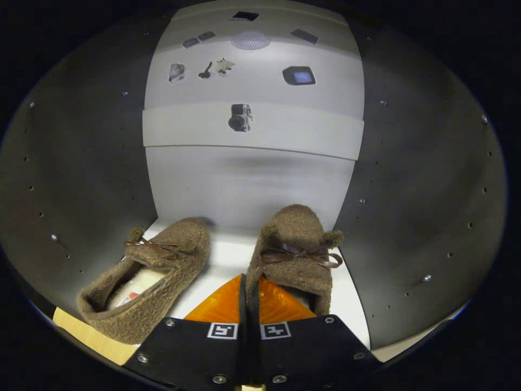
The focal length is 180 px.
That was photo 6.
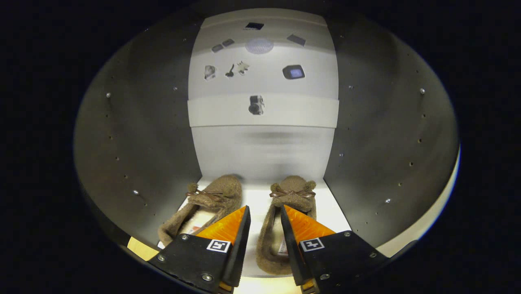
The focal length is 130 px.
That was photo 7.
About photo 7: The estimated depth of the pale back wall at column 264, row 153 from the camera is 28.8 cm.
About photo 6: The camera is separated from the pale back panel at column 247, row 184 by 25.4 cm.
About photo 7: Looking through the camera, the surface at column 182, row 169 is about 23.8 cm away.
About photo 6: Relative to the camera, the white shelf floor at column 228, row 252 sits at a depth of 24.1 cm.
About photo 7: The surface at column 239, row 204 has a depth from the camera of 21.6 cm.
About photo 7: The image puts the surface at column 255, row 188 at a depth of 29.5 cm.
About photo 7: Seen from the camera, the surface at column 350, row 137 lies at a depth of 20.4 cm.
